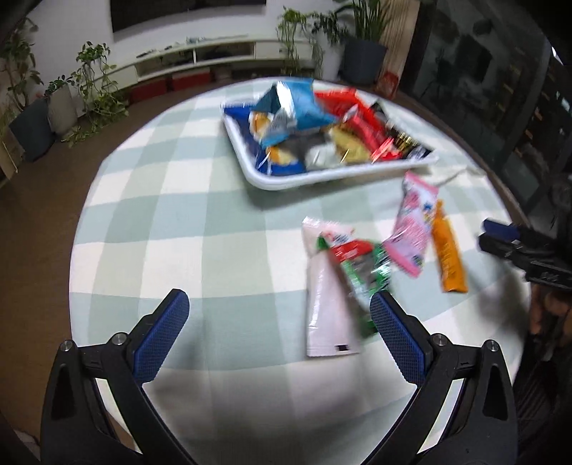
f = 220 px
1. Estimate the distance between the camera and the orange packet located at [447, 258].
177 mm
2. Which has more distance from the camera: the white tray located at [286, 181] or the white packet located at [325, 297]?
the white tray
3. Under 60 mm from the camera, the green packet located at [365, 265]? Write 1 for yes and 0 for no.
0
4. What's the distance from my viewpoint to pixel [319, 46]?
1435 mm
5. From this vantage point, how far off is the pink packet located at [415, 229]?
178 mm
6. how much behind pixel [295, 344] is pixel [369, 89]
1678 mm
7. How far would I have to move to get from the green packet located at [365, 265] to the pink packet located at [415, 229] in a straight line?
78 mm
